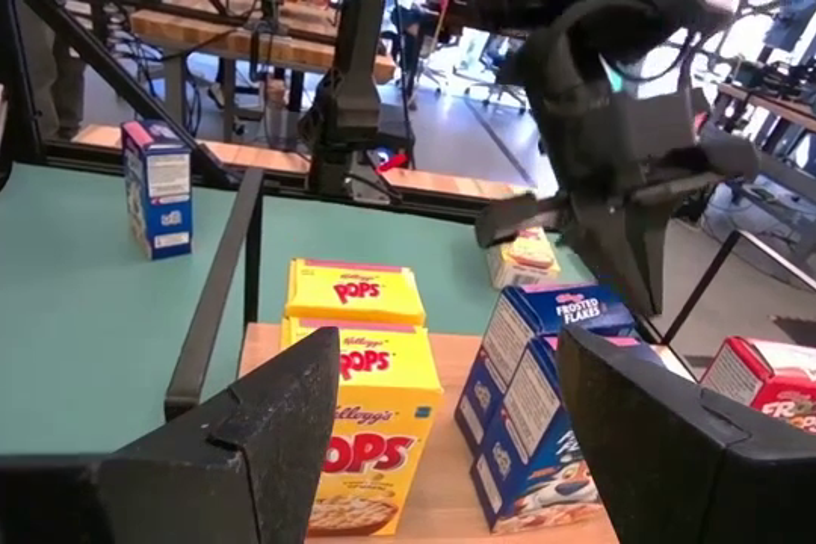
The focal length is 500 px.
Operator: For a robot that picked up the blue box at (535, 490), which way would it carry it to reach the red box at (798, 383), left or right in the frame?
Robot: right
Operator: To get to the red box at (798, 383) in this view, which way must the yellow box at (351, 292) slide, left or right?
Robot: right
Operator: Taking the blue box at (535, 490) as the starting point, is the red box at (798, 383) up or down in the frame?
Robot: up
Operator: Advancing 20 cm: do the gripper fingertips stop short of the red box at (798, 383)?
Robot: no
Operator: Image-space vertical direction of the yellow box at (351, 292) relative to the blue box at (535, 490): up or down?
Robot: up
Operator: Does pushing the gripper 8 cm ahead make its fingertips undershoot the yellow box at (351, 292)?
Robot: yes
